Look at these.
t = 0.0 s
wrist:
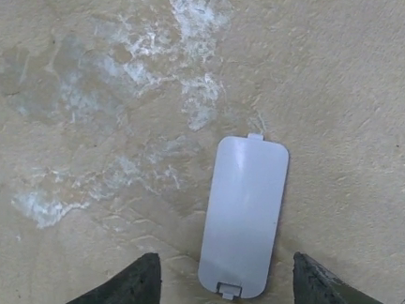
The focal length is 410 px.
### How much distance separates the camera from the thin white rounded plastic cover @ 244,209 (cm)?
Its depth is about 15.8 centimetres.

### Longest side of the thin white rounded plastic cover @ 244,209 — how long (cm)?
Probably 6.5 centimetres.

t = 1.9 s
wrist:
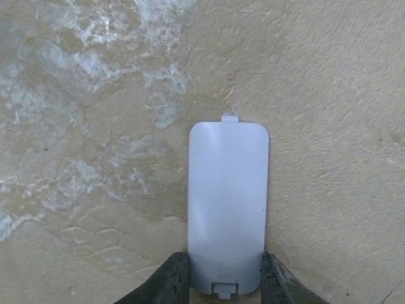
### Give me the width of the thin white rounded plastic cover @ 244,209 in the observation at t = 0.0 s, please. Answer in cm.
Looks like 2.8 centimetres.

